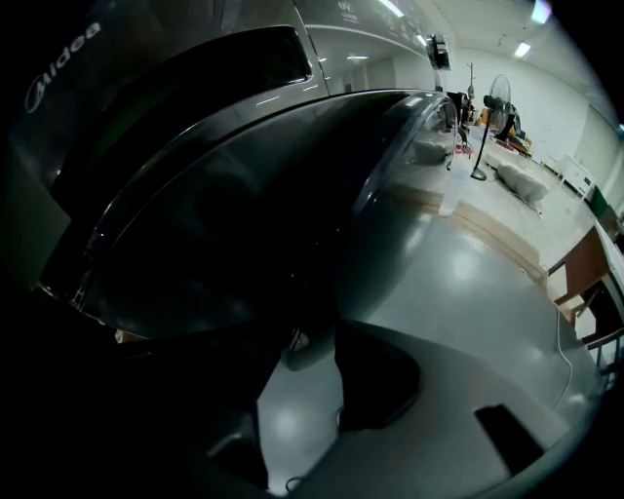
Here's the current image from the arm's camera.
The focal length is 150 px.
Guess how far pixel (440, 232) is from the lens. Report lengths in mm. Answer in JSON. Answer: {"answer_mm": 741}
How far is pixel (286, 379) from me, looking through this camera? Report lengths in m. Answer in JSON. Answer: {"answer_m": 0.521}
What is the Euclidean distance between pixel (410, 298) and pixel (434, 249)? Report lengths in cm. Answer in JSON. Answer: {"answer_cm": 35.0}
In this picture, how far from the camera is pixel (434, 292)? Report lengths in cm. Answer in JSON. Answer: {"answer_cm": 55.5}
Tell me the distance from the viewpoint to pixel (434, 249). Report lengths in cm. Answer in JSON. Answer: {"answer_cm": 68.4}
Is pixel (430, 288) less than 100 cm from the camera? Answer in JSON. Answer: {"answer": true}
